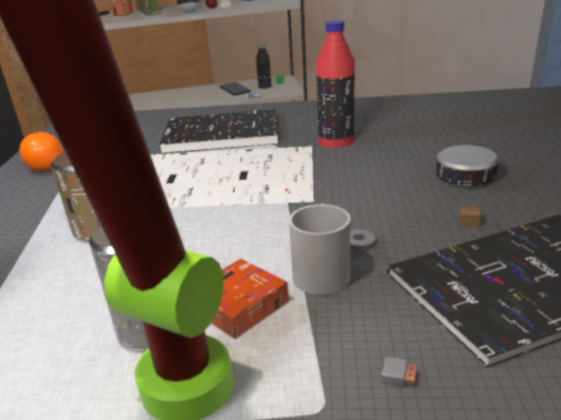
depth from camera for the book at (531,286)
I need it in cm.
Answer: 57
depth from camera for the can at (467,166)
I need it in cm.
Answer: 79
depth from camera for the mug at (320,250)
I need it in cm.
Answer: 57
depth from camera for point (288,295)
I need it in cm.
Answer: 59
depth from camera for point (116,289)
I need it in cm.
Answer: 41
